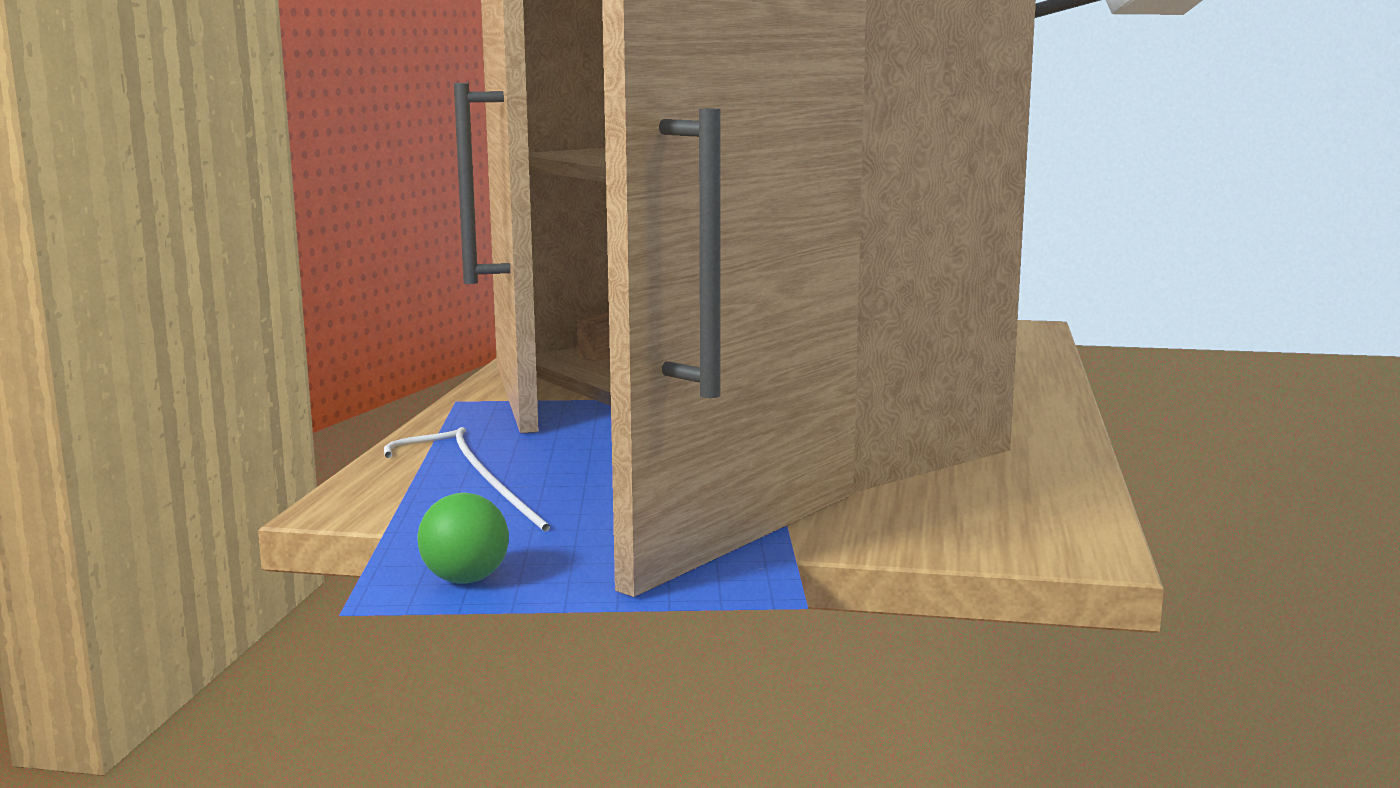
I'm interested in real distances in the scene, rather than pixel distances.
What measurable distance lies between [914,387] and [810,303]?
13.8cm

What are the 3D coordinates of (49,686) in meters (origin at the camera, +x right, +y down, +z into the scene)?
(-1.074, 0.483, 2.278)

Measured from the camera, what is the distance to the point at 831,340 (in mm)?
858

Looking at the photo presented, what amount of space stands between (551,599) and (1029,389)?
57.3 cm

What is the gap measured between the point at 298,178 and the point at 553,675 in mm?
2052

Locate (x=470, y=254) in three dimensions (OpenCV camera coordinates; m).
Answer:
(-0.171, -0.104, 1.030)

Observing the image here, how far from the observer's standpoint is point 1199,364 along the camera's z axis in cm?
506.3

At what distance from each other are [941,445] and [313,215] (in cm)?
350.3

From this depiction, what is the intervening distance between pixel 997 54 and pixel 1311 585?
99.73 inches

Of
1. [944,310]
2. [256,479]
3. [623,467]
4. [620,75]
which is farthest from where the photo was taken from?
[256,479]

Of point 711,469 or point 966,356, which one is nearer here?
point 711,469

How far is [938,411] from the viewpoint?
0.954 m

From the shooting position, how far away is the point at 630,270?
70.2 cm

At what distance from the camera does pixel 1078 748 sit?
2.384m

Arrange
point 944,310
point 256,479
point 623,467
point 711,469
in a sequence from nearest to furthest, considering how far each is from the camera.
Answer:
point 623,467
point 711,469
point 944,310
point 256,479

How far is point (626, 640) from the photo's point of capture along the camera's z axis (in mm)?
2810

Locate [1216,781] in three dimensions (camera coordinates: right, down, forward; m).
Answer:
(0.853, 0.640, 2.279)

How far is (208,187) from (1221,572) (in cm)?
231.8

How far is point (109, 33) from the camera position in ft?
7.326

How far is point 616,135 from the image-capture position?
68.7 centimetres

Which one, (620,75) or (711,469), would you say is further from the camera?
(711,469)

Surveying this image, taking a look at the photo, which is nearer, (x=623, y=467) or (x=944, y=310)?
(x=623, y=467)

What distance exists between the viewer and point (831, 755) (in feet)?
7.759
